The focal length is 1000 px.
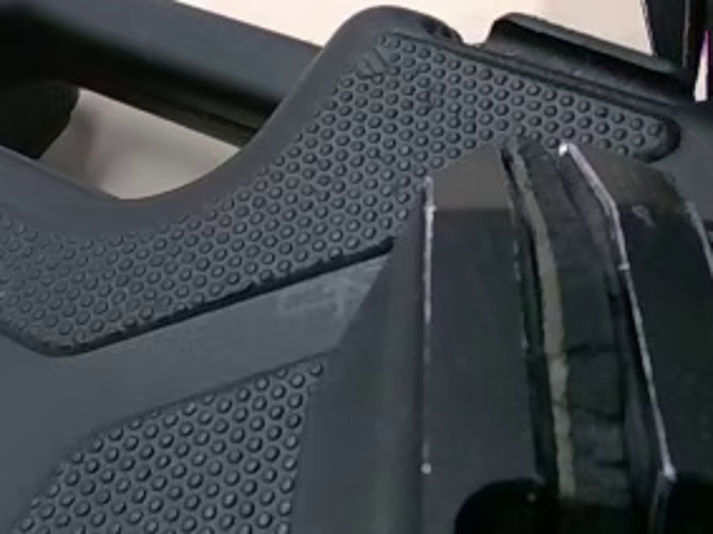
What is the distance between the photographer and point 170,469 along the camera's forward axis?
10.3 cm

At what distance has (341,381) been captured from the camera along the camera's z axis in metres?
0.065

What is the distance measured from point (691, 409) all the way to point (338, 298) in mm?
55

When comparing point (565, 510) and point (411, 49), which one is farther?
point (411, 49)

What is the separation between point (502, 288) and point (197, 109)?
116 mm

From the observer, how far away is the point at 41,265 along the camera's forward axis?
12.6cm

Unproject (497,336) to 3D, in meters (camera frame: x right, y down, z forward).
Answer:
(0.009, 0.004, 0.062)

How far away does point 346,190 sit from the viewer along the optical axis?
11.5 cm

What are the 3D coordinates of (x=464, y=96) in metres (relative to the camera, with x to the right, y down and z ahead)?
(0.013, -0.021, 0.119)

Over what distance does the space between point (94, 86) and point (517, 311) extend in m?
0.137

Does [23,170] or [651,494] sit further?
[23,170]

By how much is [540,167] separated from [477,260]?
26 millimetres

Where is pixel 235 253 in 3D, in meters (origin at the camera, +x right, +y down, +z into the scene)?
(-0.013, -0.002, 0.118)

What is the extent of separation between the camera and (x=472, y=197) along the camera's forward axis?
0.074 metres

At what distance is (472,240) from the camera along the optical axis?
0.226 ft

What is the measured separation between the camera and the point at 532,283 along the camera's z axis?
66 mm

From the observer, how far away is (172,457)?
104 mm

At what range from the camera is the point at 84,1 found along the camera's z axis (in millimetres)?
177
